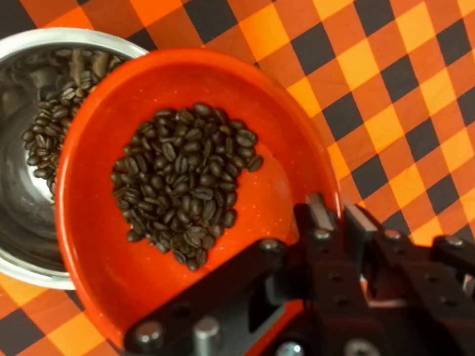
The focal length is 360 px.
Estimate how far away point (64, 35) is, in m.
0.250
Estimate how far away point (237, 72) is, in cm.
17.2
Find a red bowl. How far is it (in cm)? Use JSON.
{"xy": [127, 277], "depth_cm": 21.3}
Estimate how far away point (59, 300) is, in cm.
36.4
